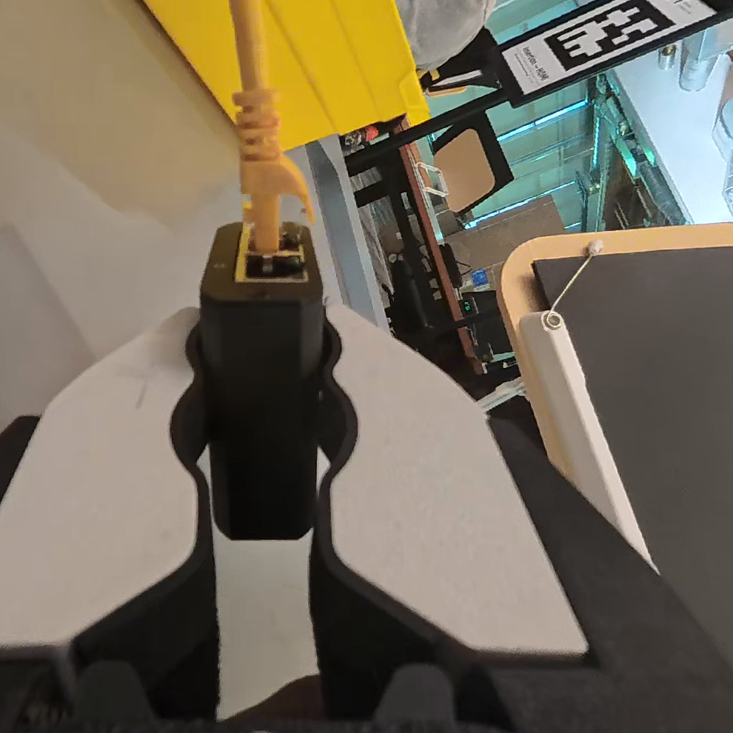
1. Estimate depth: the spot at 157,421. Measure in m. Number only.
0.088
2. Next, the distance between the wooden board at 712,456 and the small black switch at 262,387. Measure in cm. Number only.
37.3
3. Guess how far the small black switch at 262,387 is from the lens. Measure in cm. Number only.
10.2
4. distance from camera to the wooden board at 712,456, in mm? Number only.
400
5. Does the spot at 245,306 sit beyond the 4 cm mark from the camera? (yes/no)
yes
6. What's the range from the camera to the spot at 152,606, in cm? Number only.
6.4
